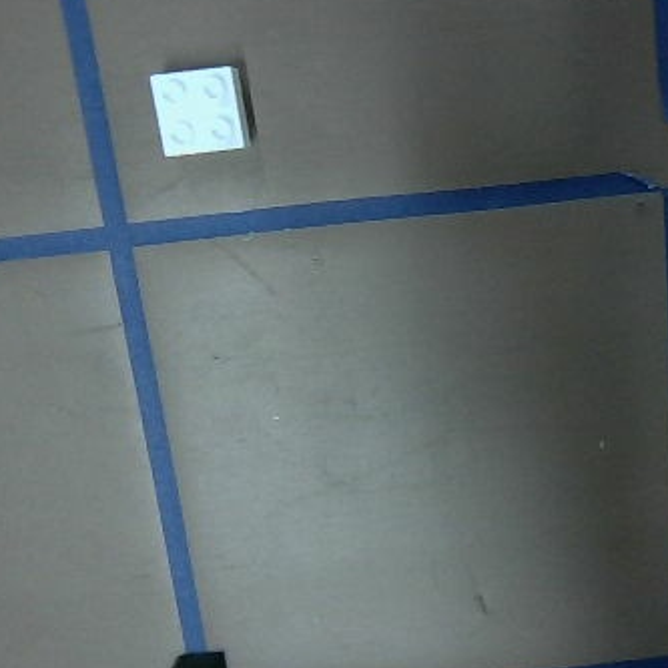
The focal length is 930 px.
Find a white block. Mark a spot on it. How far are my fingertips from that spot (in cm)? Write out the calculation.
Where the fingertips would meet: pixel (516, 660), depth ≈ 16.0 cm
White block: pixel (201, 101), depth ≈ 36.8 cm
Ahead = object depth - fingertip depth = 36.8 - 16.0 = 20.8 cm
Right of the fingertips ≈ -10.8 cm
Down from the fingertips ≈ -14.7 cm
Total distance = sqrt(ahead^2 + right^2 + down^2) = sqrt(20.8^2 + (-10.8)^2 + (-14.7)^2) = 27.7 cm
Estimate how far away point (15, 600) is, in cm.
43.5
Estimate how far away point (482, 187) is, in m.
0.400
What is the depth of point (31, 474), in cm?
42.0
